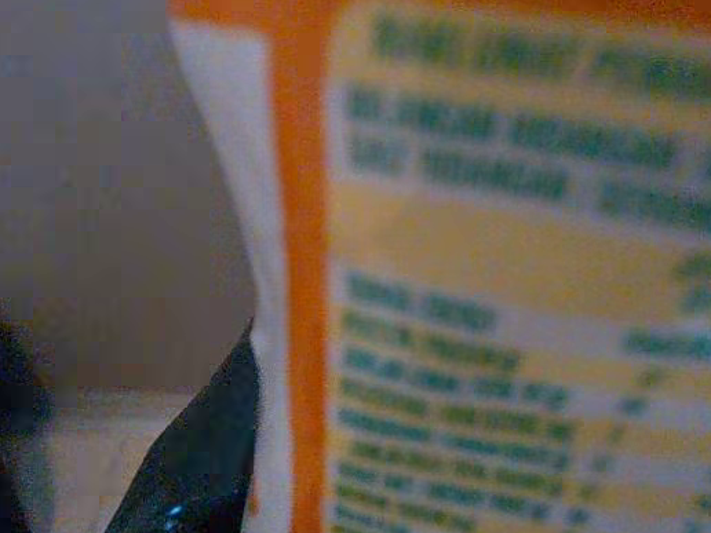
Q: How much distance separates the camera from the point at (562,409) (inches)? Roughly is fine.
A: Approximately 2 in.
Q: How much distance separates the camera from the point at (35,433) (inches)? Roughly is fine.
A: Approximately 36 in.
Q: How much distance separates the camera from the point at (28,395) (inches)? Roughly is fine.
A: Approximately 34 in.
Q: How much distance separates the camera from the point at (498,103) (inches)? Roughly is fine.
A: Approximately 2 in.
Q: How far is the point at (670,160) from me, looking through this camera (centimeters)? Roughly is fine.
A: Estimated at 4 cm.
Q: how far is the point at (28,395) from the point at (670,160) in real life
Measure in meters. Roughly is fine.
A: Approximately 1.00 m.
